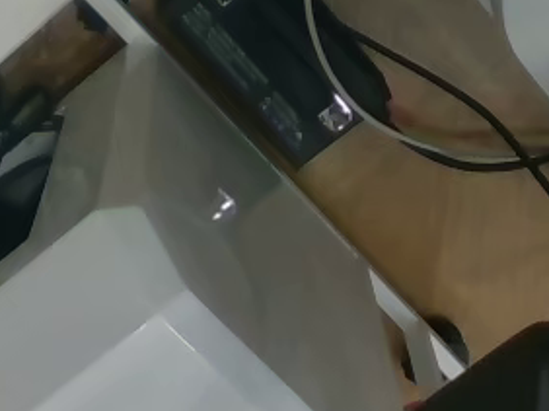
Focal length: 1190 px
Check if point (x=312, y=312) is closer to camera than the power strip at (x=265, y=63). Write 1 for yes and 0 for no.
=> 1
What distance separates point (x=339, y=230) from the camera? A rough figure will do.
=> Roughly 5 feet
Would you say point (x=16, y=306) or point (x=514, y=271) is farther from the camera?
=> Point (x=514, y=271)
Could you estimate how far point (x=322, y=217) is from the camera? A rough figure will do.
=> Roughly 4 feet
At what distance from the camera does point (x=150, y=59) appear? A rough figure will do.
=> Roughly 4 feet
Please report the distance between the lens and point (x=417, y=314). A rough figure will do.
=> Roughly 5 feet
